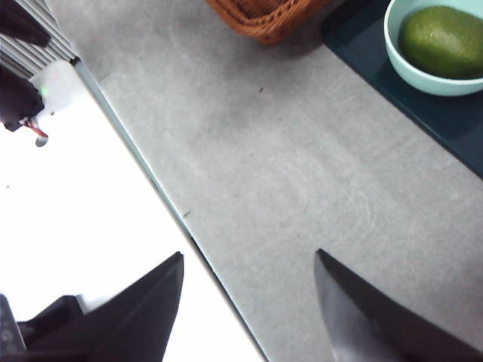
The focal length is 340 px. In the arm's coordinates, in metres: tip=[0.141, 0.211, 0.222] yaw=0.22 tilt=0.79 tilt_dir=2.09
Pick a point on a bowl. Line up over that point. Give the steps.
Bowl: at (423, 79)
Where the gripper would land: (310, 293)
Error right in the picture ≈ 0.110 m
Error up in the picture ≈ 0.169 m
Picture right, in the arm's axes = (cos(yaw), sin(yaw)) = (cos(0.22), sin(0.22)) = (0.976, 0.218)
Picture up, in the arm's axes = (-sin(yaw), cos(yaw)) = (-0.218, 0.976)
Move = error right * picture right + error up * picture up = 0.110 * (0.976, 0.218) + 0.169 * (-0.218, 0.976) = (0.071, 0.189) m
Target = tip + move = (0.141, 0.211) + (0.071, 0.189) = (0.212, 0.400) m
Distance to move = sqrt(0.071^2 + 0.189^2) = 0.202 m
Already lined up (within 0.02 m)? 0.202 >= 0.02, so no
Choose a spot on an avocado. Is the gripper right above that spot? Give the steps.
Avocado: at (443, 41)
Where the gripper would land: (310, 293)
Error right in the picture ≈ 0.130 m
Error up in the picture ≈ 0.200 m
Picture right, in the arm's axes = (cos(yaw), sin(yaw)) = (cos(0.22), sin(0.22)) = (0.976, 0.218)
Picture up, in the arm's axes = (-sin(yaw), cos(yaw)) = (-0.218, 0.976)
Move = error right * picture right + error up * picture up = 0.130 * (0.976, 0.218) + 0.200 * (-0.218, 0.976) = (0.083, 0.224) m
Target = tip + move = (0.141, 0.211) + (0.083, 0.224) = (0.224, 0.435) m
Distance to move = sqrt(0.083^2 + 0.224^2) = 0.239 m
Lined up (within 0.02 m)? 0.239 >= 0.02, so no
